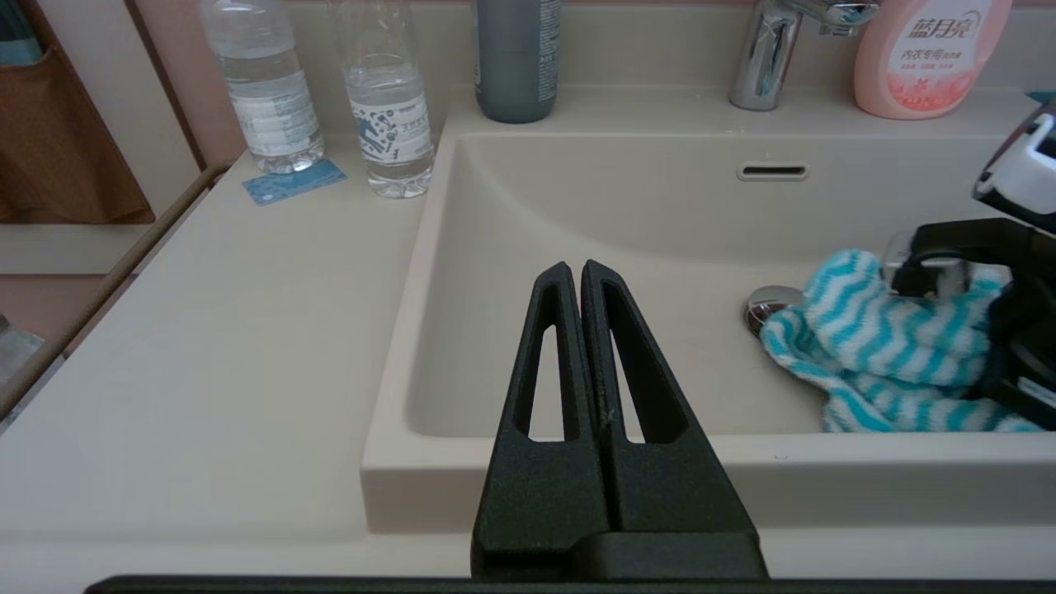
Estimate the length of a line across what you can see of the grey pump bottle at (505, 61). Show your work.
Physical size ≈ 6.9 cm
Opposite edges: (476, 61), (558, 61)
Size in pixels = 558 − 476 = 82 px
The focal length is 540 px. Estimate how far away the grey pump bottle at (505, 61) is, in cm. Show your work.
Depth = focal length × physical size ÷ size in pixels = 540 × 6.9 ÷ 82 = 45.4 cm
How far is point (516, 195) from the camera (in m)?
0.485
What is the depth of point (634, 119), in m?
0.487
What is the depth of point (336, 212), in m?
0.457
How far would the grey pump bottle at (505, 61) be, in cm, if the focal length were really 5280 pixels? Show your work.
Depth = focal length × physical size ÷ size in pixels = 5280 × 6.9 ÷ 82 = 444.3 cm
